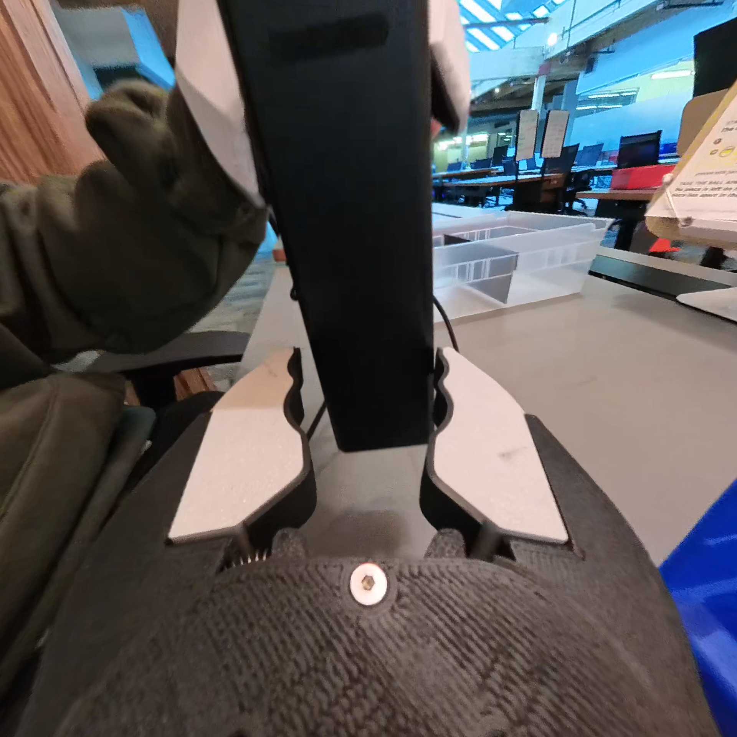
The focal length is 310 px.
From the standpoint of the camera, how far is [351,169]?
90 mm

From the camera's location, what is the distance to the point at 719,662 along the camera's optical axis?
89 millimetres

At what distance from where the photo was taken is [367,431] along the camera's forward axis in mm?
140

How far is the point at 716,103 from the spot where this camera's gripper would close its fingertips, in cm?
222.3

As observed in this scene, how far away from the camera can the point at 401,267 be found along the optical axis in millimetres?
105

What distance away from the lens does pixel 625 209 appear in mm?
1815

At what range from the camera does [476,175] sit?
4050 millimetres

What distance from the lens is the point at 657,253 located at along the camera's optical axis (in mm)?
2792

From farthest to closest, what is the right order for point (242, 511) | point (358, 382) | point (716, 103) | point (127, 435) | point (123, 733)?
point (716, 103) > point (127, 435) > point (358, 382) > point (242, 511) > point (123, 733)

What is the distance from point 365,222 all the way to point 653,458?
9.79 inches

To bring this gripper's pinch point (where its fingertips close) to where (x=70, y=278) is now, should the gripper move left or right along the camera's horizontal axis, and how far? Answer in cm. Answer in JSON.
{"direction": "left", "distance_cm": 22.9}

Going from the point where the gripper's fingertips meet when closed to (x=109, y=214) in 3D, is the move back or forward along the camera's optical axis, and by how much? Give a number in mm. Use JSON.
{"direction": "forward", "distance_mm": 71}

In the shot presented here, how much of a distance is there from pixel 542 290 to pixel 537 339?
13.4 cm

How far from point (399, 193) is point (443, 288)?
33.0 cm

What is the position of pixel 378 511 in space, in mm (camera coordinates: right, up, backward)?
(6, -90, -194)

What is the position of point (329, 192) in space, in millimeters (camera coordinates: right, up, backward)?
(-12, 53, -93)

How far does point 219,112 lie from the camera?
0.092 m

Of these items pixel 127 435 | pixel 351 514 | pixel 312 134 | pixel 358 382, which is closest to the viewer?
pixel 312 134

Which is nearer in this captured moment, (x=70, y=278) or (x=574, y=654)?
(x=574, y=654)

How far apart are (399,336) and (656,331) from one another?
40.2 cm

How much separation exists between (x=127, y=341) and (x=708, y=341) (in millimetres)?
589

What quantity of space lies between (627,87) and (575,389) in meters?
7.553

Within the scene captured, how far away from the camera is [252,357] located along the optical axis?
0.387 m

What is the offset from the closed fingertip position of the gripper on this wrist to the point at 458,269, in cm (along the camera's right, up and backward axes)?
(11.4, 11.9, -25.0)

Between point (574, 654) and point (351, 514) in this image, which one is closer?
point (574, 654)

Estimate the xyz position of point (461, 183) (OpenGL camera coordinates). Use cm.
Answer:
(104.6, 208.9, -348.8)

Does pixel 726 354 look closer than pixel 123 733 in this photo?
No
